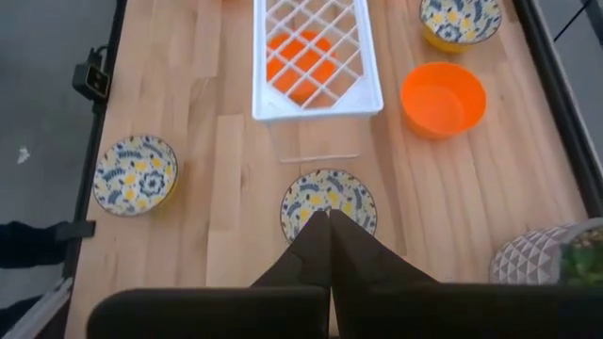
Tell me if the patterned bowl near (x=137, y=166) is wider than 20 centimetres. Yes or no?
no
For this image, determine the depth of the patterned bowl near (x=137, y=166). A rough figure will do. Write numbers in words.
forty-six centimetres
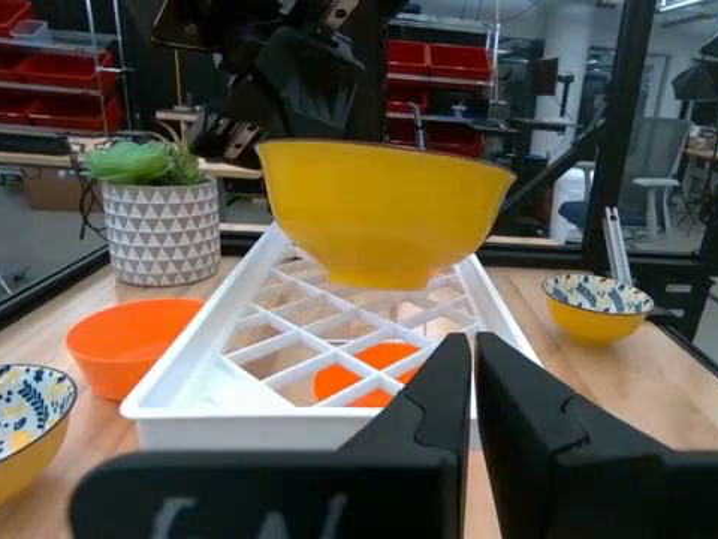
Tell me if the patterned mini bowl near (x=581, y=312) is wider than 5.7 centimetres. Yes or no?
yes
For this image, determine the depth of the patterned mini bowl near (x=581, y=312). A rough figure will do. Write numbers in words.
fifty-one centimetres
